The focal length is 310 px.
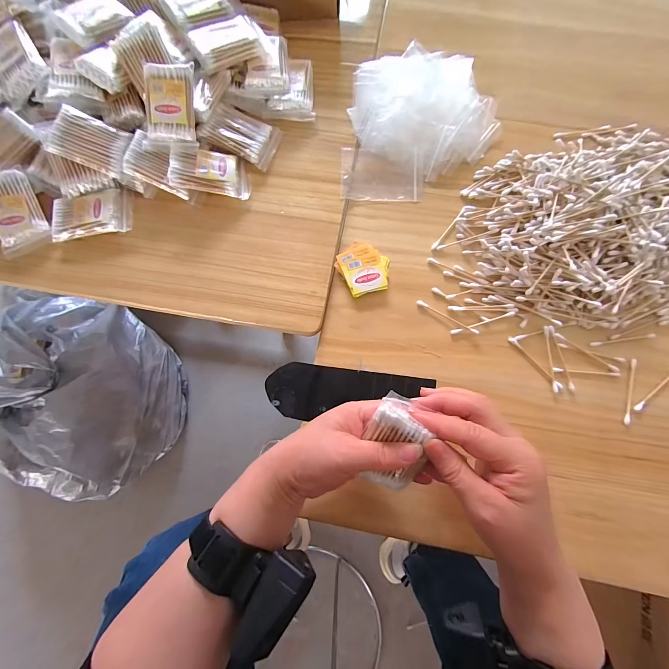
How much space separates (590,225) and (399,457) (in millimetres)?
319

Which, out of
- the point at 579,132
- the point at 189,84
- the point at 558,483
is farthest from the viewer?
the point at 579,132

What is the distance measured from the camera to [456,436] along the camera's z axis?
0.728 feet

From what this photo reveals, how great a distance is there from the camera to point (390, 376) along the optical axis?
334 millimetres

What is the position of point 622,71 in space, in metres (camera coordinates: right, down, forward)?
(0.402, -0.366, 0.431)

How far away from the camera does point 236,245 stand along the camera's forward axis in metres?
0.37

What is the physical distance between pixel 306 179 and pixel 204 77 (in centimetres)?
17.1

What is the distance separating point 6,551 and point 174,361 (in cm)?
66.7

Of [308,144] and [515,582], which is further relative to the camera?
[308,144]

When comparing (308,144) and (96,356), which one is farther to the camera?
(96,356)

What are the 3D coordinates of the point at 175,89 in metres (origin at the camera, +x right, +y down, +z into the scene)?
(-0.175, -0.270, 0.341)

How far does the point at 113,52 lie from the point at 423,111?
14.59 inches

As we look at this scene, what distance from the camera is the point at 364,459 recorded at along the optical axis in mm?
231

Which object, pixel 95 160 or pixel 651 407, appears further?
pixel 95 160

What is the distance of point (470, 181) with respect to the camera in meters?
0.38

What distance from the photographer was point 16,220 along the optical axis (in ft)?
1.19

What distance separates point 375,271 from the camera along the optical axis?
35.1cm

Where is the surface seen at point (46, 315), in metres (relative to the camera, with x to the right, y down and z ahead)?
(-0.686, -0.045, 0.737)

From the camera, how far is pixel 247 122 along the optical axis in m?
0.38

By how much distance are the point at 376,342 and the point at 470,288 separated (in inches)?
4.91

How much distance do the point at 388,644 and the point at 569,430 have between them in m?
0.76

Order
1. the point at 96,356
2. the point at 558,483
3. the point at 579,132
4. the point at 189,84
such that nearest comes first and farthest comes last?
the point at 558,483, the point at 189,84, the point at 579,132, the point at 96,356

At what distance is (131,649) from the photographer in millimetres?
211
